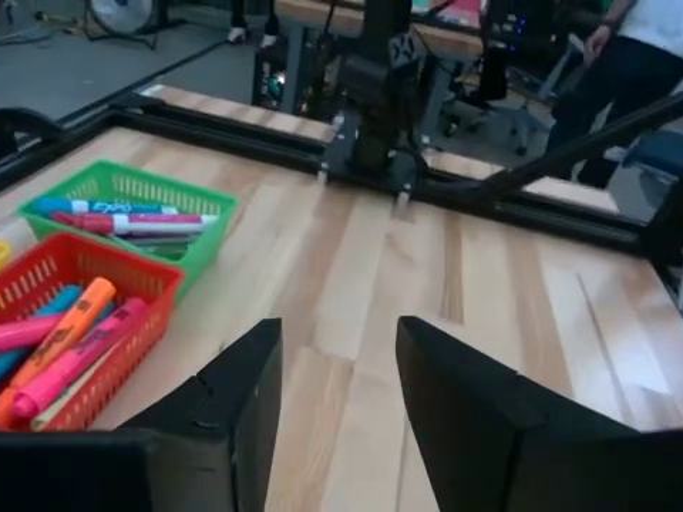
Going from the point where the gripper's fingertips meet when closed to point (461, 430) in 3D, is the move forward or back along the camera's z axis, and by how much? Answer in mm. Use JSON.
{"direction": "back", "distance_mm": 34}

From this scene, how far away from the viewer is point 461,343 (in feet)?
0.30

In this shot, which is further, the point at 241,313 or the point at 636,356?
the point at 636,356

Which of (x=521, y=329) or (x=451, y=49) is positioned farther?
(x=451, y=49)

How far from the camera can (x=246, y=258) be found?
0.45m

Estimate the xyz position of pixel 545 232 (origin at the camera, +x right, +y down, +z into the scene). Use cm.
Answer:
(25.3, -2.9, 59.7)

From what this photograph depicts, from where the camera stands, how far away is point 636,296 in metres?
0.52

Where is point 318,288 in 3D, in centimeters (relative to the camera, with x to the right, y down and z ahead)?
(-2.3, 3.0, 43.2)

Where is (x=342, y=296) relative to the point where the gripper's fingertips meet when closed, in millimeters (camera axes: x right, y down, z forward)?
(-1, 18, 320)

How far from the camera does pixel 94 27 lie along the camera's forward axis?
3707 millimetres

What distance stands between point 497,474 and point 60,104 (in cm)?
316.3

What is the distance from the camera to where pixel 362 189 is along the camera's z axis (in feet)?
1.98

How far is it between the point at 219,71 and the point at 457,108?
5.745ft

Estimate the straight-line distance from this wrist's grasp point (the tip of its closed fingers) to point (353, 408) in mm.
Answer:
241

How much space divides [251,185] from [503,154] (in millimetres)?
2697

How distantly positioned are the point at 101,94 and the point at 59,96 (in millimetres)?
244

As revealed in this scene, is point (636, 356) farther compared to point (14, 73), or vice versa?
point (14, 73)

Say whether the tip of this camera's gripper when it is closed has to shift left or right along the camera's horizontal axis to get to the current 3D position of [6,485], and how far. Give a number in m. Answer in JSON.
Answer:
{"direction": "left", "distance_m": 0.027}

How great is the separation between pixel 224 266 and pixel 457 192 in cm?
31.5

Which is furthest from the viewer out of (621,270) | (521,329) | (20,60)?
(20,60)

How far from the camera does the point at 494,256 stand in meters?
0.53

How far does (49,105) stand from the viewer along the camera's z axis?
253.7 cm

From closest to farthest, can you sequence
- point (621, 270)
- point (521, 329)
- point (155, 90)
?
point (521, 329)
point (621, 270)
point (155, 90)

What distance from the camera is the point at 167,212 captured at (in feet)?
1.35

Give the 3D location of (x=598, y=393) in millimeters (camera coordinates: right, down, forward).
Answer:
(210, 113, 394)

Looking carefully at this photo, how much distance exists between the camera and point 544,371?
40.3 cm

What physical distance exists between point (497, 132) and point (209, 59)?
7.427ft
